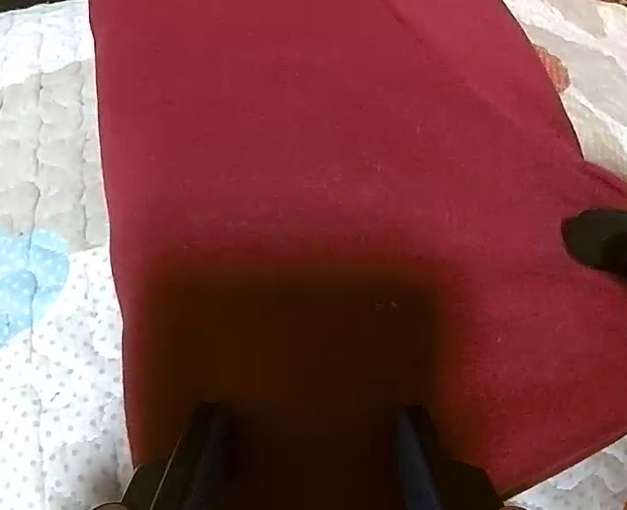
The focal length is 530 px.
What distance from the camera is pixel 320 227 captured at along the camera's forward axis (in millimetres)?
139

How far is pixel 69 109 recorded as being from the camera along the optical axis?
22.9 cm

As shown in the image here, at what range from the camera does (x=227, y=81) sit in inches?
6.26

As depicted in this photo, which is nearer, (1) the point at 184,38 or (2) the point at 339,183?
(2) the point at 339,183

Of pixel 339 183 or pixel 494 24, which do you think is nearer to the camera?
pixel 339 183

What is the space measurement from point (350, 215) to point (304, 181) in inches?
0.61

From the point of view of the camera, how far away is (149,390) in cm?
12.2

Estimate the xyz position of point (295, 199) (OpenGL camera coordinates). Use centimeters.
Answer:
(-0.5, 1.5, -14.2)

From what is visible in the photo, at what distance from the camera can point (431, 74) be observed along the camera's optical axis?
0.185m

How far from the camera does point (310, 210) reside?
14.1 centimetres

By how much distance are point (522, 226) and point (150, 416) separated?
0.403ft

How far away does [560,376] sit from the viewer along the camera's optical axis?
0.436 ft

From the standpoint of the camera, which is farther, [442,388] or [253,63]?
[253,63]

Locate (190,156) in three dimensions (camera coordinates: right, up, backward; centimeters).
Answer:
(-3.4, 2.8, -14.4)

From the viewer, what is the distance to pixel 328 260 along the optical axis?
0.136 metres

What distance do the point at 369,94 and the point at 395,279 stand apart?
2.64 inches

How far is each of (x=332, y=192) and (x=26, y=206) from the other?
131 millimetres
